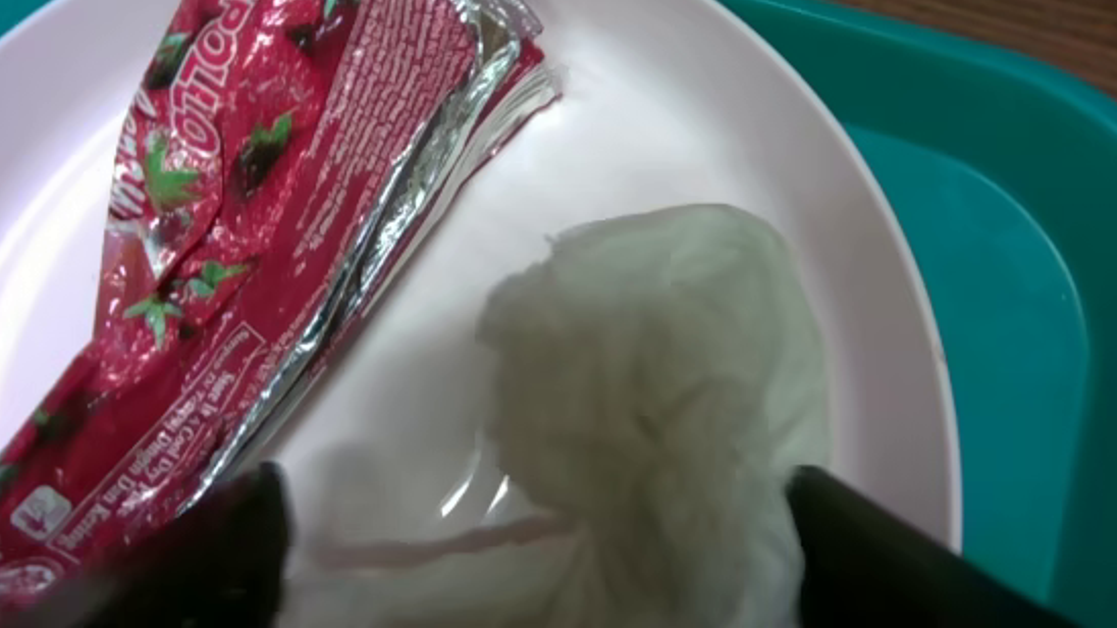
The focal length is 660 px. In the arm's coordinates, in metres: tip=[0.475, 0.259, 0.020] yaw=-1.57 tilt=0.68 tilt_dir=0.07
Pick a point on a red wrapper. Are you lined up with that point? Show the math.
Red wrapper: at (339, 90)
Going straight down, the gripper lands at: (537, 493)
Offset right in the image ~ -0.030 m
Offset up in the image ~ 0.060 m
Image right, in the arm's axes = (cos(yaw), sin(yaw)) = (cos(-1.57), sin(-1.57)) = (0.001, -1.000)
Image up, in the arm's axes = (-sin(yaw), cos(yaw)) = (1.000, 0.001)
Move = offset right * image right + offset up * image up = -0.030 * (0.001, -1.000) + 0.060 * (1.000, 0.001) = (0.060, 0.030) m
Target = tip + move = (0.475, 0.259) + (0.060, 0.030) = (0.535, 0.289) m
Distance to move = sqrt(0.060**2 + 0.030**2) = 0.067 m
Lined up (within 0.02 m)? 0.067 >= 0.02, so no
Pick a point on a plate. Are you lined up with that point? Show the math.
Plate: at (687, 121)
Going straight down, the gripper lands at: (537, 493)
Offset right in the image ~ 0.027 m
Offset up in the image ~ 0.062 m
Image right, in the arm's axes = (cos(yaw), sin(yaw)) = (cos(-1.57), sin(-1.57)) = (0.001, -1.000)
Image up, in the arm's axes = (-sin(yaw), cos(yaw)) = (1.000, 0.001)
Move = offset right * image right + offset up * image up = 0.027 * (0.001, -1.000) + 0.062 * (1.000, 0.001) = (0.062, -0.027) m
Target = tip + move = (0.475, 0.259) + (0.062, -0.027) = (0.537, 0.232) m
Distance to move = sqrt(0.062**2 + (-0.027)**2) = 0.068 m
Lined up (within 0.02 m)? 0.068 >= 0.02, so no
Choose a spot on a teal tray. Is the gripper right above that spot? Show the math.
Teal tray: at (1036, 186)
Going straight down, the gripper lands at: (537, 493)
Offset right in the image ~ 0.089 m
Offset up in the image ~ 0.052 m
Image right, in the arm's axes = (cos(yaw), sin(yaw)) = (cos(-1.57), sin(-1.57)) = (0.001, -1.000)
Image up, in the arm's axes = (-sin(yaw), cos(yaw)) = (1.000, 0.001)
Move = offset right * image right + offset up * image up = 0.089 * (0.001, -1.000) + 0.052 * (1.000, 0.001) = (0.052, -0.089) m
Target = tip + move = (0.475, 0.259) + (0.052, -0.089) = (0.527, 0.170) m
Distance to move = sqrt(0.052**2 + (-0.089)**2) = 0.103 m
Lined up (within 0.02 m)? 0.103 >= 0.02, so no
